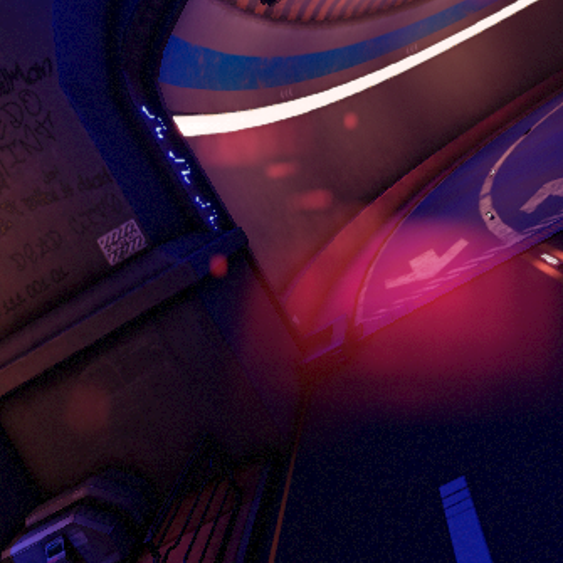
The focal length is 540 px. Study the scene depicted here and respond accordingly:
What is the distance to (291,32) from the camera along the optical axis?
24569mm

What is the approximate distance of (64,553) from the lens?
979 centimetres

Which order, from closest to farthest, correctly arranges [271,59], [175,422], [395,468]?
[395,468], [175,422], [271,59]

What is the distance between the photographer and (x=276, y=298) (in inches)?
619

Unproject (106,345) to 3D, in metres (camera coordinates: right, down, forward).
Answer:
(-3.41, 1.14, 11.04)

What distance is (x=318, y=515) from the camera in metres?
8.54

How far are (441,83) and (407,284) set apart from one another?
29145 millimetres

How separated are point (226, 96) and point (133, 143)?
10.4m

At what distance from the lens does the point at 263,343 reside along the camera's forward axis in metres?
12.4

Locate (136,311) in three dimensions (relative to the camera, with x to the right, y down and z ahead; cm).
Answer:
(-271, 48, 1048)

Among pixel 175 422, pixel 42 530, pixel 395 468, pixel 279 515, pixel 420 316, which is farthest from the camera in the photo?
pixel 420 316

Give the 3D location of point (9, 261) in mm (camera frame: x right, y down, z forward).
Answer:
(-5636, -508, 11411)

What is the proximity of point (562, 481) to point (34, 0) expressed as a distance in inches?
463

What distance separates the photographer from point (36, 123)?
10634 millimetres

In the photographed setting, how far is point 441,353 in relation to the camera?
10897 millimetres

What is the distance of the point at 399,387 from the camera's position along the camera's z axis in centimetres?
1067

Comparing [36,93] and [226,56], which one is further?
[226,56]

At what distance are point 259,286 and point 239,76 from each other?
40.8 ft

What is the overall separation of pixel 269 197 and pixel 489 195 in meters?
8.99

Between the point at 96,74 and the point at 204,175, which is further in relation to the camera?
the point at 204,175

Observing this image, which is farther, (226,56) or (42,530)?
(226,56)

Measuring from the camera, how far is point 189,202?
1320 cm

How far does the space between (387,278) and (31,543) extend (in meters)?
12.5
